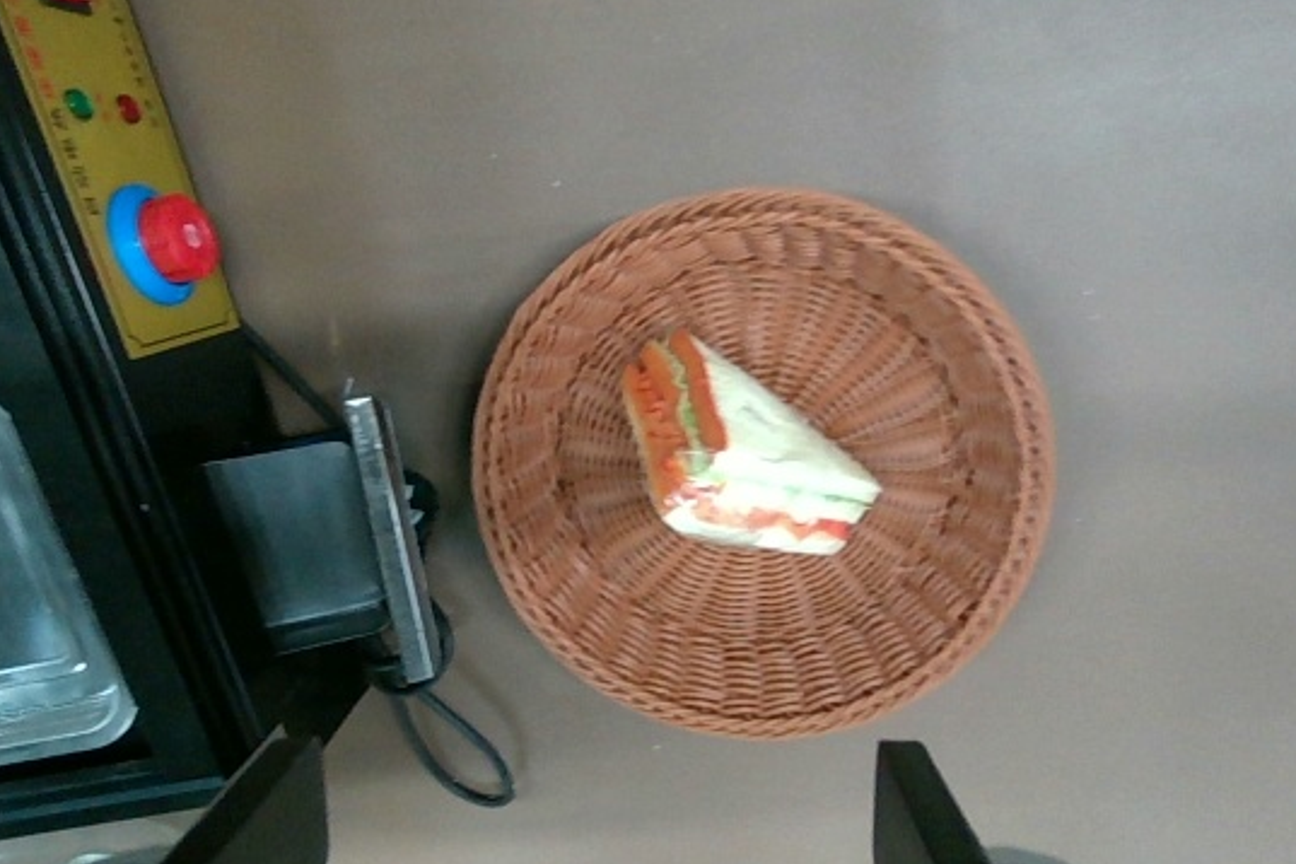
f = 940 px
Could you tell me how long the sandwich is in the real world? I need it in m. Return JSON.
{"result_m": 0.14}
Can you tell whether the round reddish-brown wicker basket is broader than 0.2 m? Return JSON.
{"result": true}
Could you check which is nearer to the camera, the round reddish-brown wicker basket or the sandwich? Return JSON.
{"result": "sandwich"}
